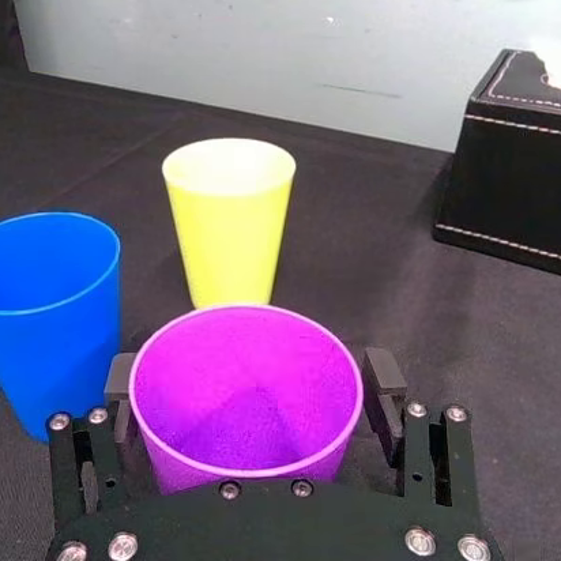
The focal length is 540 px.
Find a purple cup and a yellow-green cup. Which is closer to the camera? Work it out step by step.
Purple cup: at (247, 391), depth ≈ 19.4 cm
Yellow-green cup: at (222, 264), depth ≈ 25.7 cm
Depths: 19.4 < 25.7
Answer: purple cup
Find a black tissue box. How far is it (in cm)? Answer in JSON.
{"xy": [546, 192], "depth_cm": 29.6}
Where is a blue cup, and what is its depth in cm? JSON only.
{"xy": [31, 282], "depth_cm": 23.2}
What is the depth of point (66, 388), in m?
0.20
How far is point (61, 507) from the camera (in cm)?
13.7
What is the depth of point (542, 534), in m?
0.19
